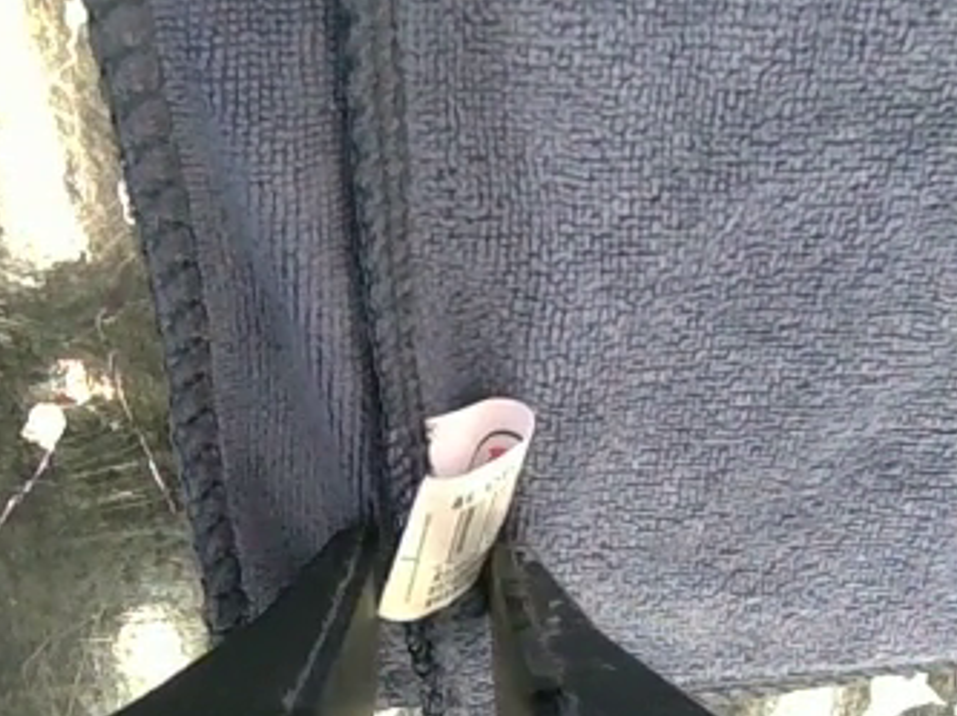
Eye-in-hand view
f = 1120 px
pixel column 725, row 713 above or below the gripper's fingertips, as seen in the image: below
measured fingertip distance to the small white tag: 2 cm
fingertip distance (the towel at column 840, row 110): 7 cm
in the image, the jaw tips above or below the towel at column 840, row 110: below
